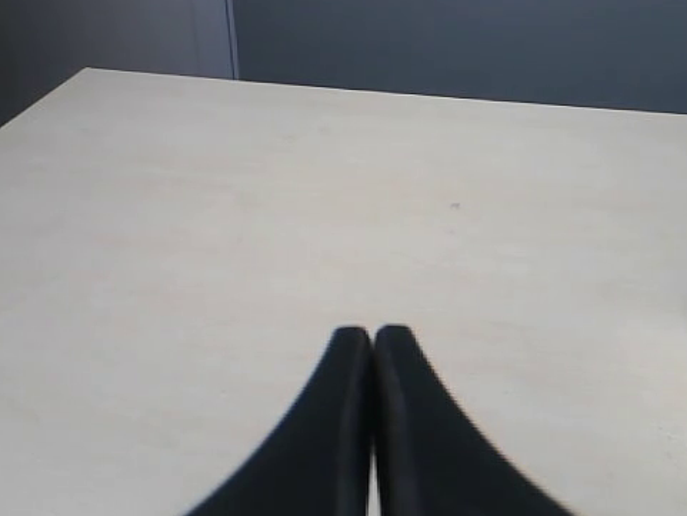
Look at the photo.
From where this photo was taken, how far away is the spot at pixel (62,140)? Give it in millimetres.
The spot at pixel (62,140) appears at a camera distance of 618 millimetres.
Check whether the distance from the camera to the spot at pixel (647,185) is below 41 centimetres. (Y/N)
N
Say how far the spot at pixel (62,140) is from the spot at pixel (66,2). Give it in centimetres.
A string stretched from the spot at pixel (62,140) to the spot at pixel (66,2) would measure 55.5 centimetres.
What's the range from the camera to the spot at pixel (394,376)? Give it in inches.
From the viewpoint of this photo, the spot at pixel (394,376) is 3.8 inches away.
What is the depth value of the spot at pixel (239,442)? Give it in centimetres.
From where the picture was taken, the spot at pixel (239,442) is about 34.8 centimetres away.
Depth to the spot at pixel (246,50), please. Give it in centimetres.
The spot at pixel (246,50) sits 105.0 centimetres from the camera.
